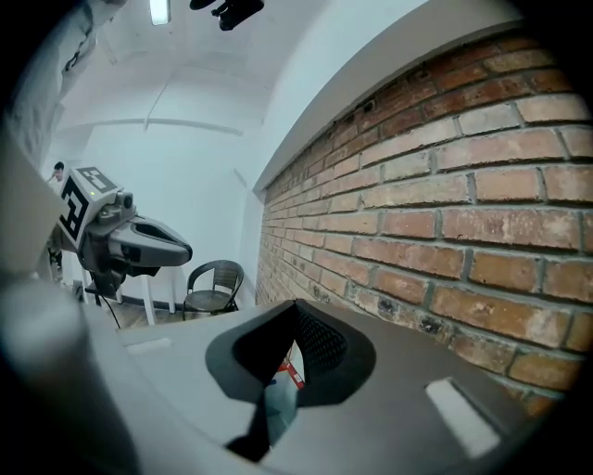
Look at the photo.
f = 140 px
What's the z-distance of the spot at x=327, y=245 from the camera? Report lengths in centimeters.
Around 43.6 cm

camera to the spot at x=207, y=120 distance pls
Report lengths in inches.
Around 45.9 in

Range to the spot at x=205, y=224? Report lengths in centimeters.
Around 126.5 cm

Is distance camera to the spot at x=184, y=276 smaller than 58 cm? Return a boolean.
False

